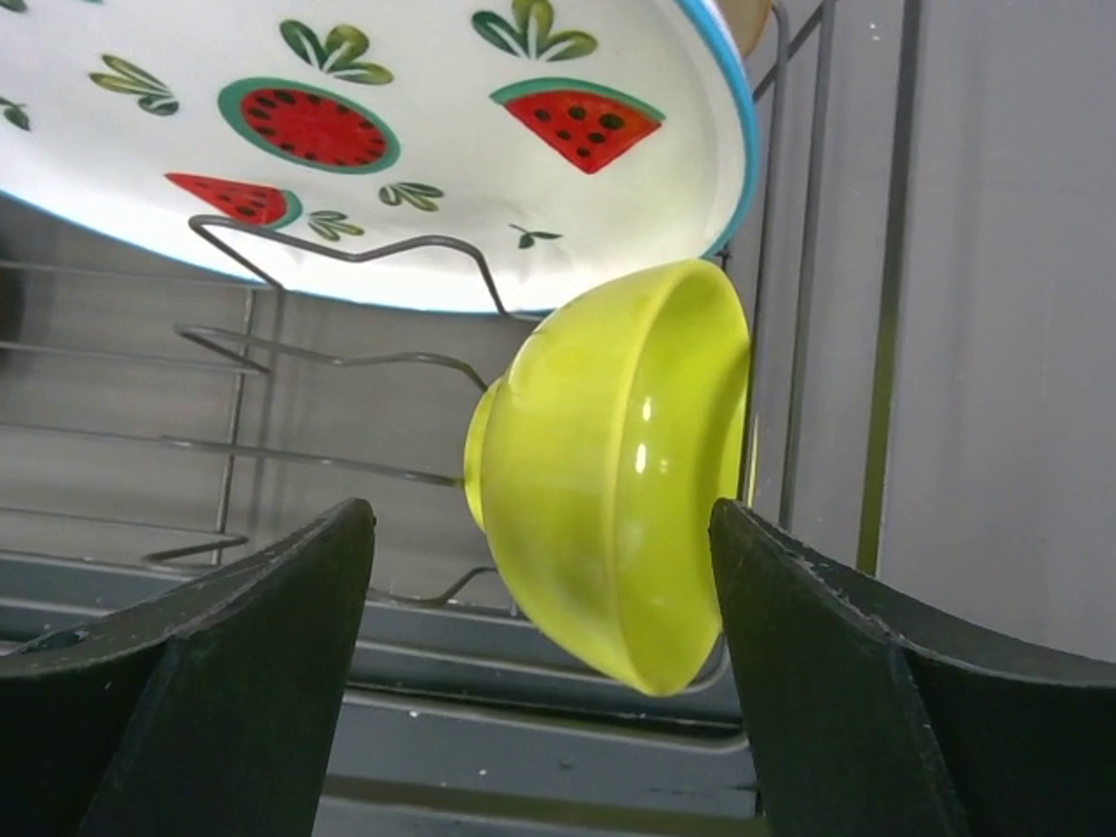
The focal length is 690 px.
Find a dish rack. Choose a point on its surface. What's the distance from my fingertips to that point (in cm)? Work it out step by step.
Where the fingertips would meet: pixel (540, 517), depth ≈ 14.9 cm
Dish rack: pixel (447, 649), depth ≈ 25.7 cm
Forward = object depth - fingertip depth = 25.7 - 14.9 = 10.8 cm
Right of the fingertips ≈ -3.8 cm
Down from the fingertips ≈ 6.5 cm
Distance = √(forward² + right² + down²) = √(10.8² + (-3.8)² + 6.5²) = 13.2 cm
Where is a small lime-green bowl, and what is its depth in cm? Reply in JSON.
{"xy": [602, 449], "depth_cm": 14.1}
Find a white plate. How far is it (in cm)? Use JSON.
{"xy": [421, 114], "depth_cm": 15.1}
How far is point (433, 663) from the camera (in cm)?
25.8
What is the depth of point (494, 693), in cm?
25.6
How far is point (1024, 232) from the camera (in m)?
0.26
